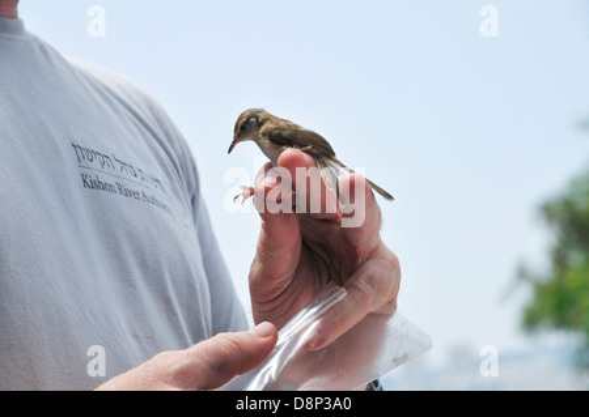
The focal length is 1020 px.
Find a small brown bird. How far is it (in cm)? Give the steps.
Position in the image: (291, 137)
Edge pixels: (236, 122), (393, 199)
Span in pixels = √((393 - 236)² + (199 - 122)²) = 175 px
True span ≈ 11.0 cm
Depth = focal length × true span / span in pixels = 1020 × 11.0 / 175 = 64.1 cm
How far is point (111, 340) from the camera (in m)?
0.643
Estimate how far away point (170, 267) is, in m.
0.729
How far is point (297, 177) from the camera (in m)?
0.534
